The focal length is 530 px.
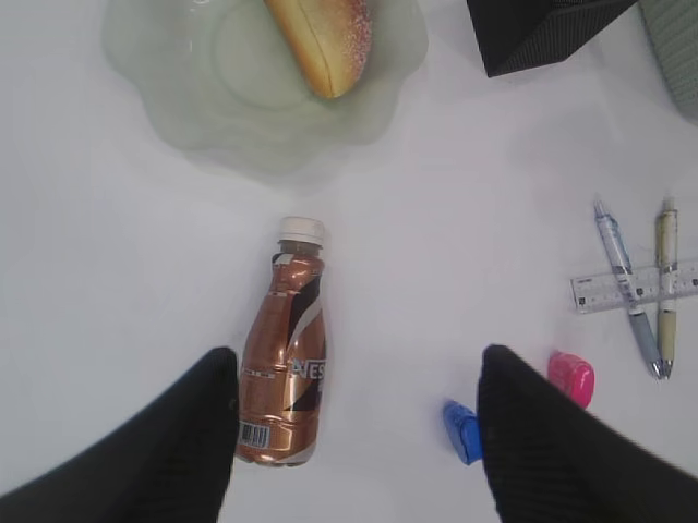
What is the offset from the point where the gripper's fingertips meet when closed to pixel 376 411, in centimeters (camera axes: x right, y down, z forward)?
(1.8, 9.5, 28.7)

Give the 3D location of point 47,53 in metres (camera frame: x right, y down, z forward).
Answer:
(-0.225, -0.142, 0.404)

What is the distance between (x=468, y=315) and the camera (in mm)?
423

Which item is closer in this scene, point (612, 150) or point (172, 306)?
point (172, 306)

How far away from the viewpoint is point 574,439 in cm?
8.1

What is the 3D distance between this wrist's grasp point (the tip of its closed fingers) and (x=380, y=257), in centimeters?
30.0

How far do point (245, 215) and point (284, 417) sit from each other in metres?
0.15

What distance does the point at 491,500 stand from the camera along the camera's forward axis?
16.26 inches

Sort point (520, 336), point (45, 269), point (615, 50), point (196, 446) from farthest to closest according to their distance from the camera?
1. point (615, 50)
2. point (520, 336)
3. point (45, 269)
4. point (196, 446)

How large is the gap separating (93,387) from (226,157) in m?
0.19

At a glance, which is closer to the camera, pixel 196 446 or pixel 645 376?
pixel 196 446

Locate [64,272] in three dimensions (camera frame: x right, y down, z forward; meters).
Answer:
(-0.206, 0.021, 0.391)

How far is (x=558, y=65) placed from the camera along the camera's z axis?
0.45m

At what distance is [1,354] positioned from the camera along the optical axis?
14.99 inches

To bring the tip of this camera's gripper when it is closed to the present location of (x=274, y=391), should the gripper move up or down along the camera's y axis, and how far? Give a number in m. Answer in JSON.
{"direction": "down", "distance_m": 0.063}

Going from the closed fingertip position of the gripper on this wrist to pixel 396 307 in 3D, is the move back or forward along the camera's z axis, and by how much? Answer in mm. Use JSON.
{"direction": "forward", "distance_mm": 296}

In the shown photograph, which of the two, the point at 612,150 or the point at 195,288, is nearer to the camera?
the point at 195,288

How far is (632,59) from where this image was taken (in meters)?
0.46

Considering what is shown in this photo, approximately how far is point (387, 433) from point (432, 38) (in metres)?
0.32

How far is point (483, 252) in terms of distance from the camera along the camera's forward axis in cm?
43.0

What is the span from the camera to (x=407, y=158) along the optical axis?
1.410ft

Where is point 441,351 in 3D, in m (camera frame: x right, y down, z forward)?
(0.071, 0.084, 0.418)

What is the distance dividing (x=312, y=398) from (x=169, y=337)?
11.9cm

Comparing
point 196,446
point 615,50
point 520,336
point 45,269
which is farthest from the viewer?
point 615,50

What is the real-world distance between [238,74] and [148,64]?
0.220 ft

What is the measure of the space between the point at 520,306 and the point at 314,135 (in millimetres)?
212

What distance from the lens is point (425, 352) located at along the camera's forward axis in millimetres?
416
